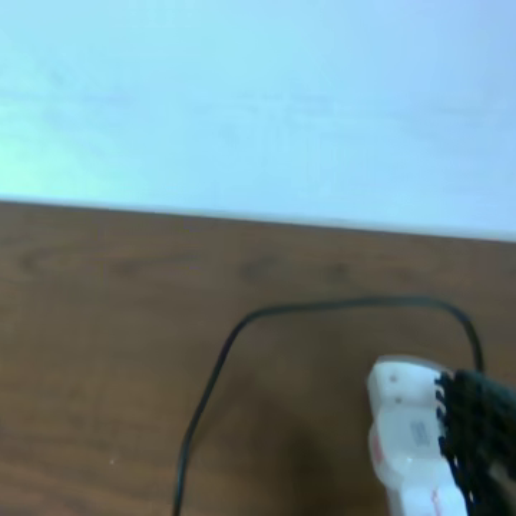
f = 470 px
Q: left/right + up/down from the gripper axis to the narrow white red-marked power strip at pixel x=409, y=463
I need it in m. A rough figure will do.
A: right 0.13 m, down 0.17 m
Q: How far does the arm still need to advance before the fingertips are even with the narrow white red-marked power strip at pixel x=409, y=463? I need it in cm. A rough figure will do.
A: about 14 cm
